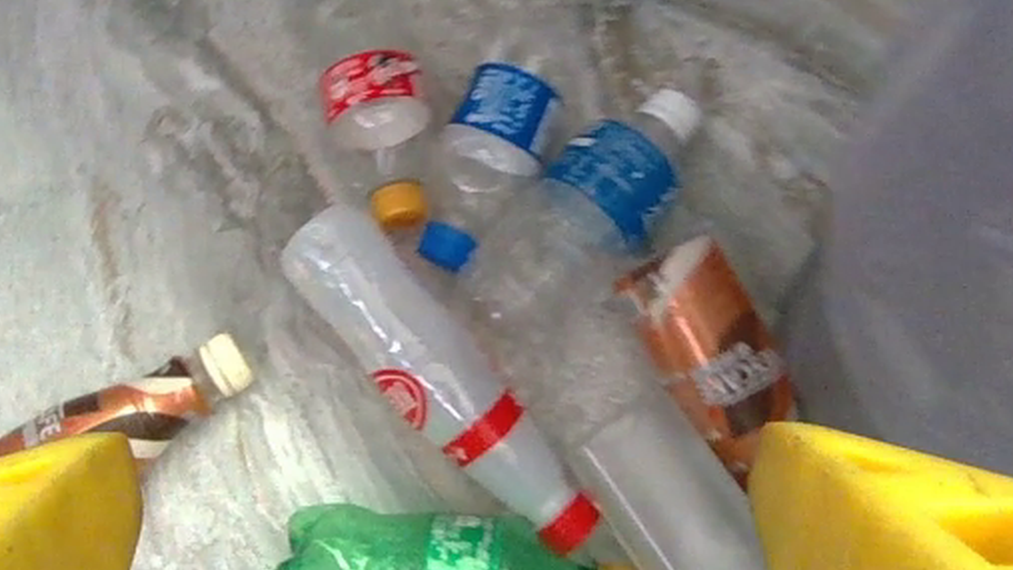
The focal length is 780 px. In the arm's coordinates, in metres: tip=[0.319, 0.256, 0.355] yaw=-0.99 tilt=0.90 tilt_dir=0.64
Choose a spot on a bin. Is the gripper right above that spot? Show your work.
Bin: pixel (976, 171)
Spot straight below the gripper: (496, 532)
Gap right in the picture ~ 0.110 m
Gap up in the picture ~ 0.063 m
Picture right, in the arm's axes = (cos(yaw), sin(yaw)) = (cos(-0.99), sin(-0.99)) = (0.549, -0.836)
Picture up, in the arm's axes = (-sin(yaw), cos(yaw)) = (0.836, 0.549)
Move = gap right * picture right + gap up * picture up = 0.110 * (0.549, -0.836) + 0.063 * (0.836, 0.549) = (0.113, -0.057) m
Goal = tip + move = (0.319, 0.256) + (0.113, -0.057) = (0.432, 0.199) m
Length of the move = sqrt(0.113**2 + (-0.057)**2) = 0.127 m
Lined up (within 0.02 m)? 0.127 >= 0.02, so no
